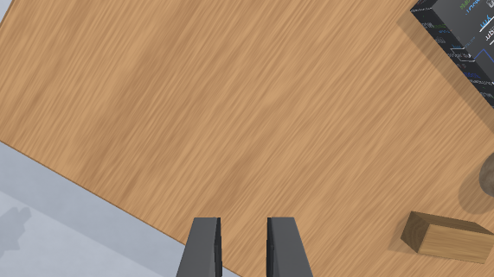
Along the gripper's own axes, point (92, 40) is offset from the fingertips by 9.3 cm left, 4.3 cm up and 15.4 cm forward.
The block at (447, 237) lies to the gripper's right.
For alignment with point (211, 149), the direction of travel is left.
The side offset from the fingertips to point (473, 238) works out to 17.2 cm right.
